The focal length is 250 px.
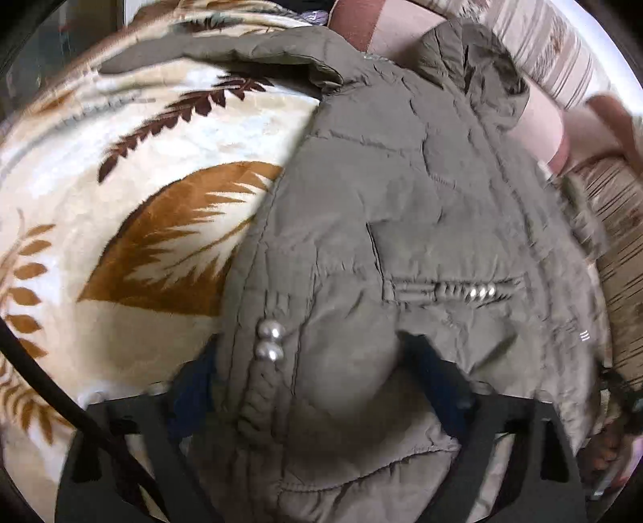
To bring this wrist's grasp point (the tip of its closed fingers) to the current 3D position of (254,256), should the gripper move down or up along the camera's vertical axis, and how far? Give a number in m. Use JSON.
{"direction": "up", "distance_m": 0.041}

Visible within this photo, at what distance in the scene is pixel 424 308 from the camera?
0.117 meters

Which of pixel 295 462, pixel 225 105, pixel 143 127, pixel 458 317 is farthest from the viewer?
pixel 225 105

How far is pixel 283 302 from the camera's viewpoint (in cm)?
10.1

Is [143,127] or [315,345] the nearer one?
[315,345]

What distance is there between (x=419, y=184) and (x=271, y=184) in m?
0.106

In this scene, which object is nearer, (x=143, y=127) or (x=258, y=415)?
(x=258, y=415)

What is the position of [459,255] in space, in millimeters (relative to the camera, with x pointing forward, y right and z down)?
(135, 86, -9)

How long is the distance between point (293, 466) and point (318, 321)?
0.063 m

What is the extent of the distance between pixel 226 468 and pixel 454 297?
0.463 ft

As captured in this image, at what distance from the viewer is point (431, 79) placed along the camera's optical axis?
301mm

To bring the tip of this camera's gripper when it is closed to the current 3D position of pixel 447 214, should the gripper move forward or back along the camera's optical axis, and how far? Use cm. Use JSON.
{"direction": "forward", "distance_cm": 2.4}

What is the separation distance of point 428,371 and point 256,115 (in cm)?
23.7

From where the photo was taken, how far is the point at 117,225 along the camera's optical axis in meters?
0.116

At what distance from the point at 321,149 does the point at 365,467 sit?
17.8 cm

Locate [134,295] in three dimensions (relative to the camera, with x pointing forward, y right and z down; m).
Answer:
(0.108, -0.102, 0.014)

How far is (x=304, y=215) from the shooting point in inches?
4.94

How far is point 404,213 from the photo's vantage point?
0.462ft

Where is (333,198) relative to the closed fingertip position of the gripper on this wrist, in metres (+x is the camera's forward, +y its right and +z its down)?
(0.001, 0.008, -0.074)

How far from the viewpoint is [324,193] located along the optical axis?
133mm

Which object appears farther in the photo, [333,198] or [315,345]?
[333,198]

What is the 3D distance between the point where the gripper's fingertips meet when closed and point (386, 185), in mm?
100

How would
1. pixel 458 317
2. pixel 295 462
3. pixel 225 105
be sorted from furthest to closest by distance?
pixel 225 105
pixel 458 317
pixel 295 462

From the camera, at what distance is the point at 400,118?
197mm

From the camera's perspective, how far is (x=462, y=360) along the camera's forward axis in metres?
0.113

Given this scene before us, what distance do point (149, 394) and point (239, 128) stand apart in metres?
0.205

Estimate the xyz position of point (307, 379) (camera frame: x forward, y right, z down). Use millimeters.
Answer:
(93, -5, 45)
